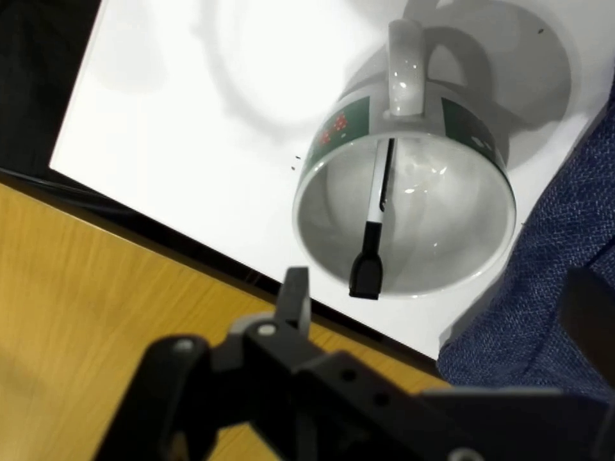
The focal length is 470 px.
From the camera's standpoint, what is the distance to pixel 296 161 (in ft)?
1.12

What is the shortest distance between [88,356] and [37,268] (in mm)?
150

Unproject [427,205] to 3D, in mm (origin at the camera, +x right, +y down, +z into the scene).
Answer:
(84, -17, 321)

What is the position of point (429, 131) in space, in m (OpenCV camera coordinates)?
(0.057, -0.046, 0.214)

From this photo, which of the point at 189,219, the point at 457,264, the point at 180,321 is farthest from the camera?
the point at 180,321

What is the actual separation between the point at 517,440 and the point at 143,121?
12.55 inches

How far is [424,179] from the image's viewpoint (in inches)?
12.51

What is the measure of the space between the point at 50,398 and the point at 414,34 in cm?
65.9

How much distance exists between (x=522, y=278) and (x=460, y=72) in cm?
16.3

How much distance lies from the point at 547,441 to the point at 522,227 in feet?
0.98

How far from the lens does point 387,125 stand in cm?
21.8

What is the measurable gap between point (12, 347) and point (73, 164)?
0.31 metres

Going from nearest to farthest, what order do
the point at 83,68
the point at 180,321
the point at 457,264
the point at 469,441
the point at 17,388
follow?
the point at 469,441 → the point at 457,264 → the point at 83,68 → the point at 180,321 → the point at 17,388

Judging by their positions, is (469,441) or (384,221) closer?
(469,441)

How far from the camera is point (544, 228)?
32.7 cm

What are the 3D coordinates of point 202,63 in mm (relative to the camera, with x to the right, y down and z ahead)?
(-65, -105, 302)

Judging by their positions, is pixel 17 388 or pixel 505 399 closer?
pixel 505 399

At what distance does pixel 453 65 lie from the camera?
278 millimetres

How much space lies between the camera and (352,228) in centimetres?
31.1

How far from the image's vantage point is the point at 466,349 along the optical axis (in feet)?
1.30

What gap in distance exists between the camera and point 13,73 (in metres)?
1.23

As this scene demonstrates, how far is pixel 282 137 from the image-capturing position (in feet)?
1.08

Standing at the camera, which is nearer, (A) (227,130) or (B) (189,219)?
(A) (227,130)
